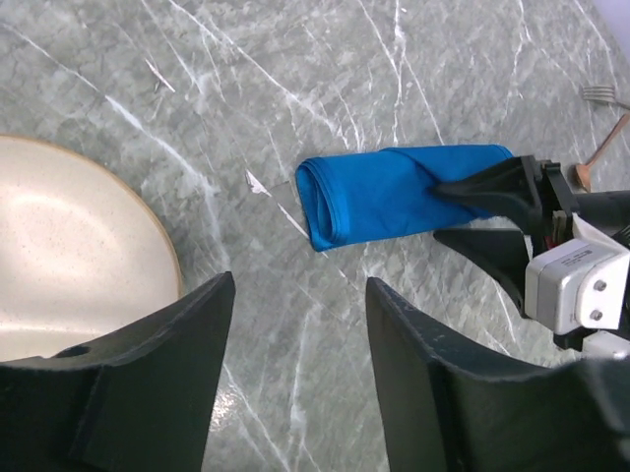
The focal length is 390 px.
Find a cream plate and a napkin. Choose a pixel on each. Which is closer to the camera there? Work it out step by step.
Cream plate: at (69, 246), depth ≈ 23.8 cm
Napkin: at (379, 192), depth ≈ 32.9 cm
Comparison: 23.8 < 32.9
Answer: cream plate
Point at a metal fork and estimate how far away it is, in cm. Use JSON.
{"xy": [602, 95], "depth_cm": 54.6}
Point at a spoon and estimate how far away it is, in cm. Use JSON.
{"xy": [584, 176], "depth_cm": 48.9}
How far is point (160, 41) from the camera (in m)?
0.296
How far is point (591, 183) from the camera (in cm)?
51.5
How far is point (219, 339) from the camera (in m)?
0.127
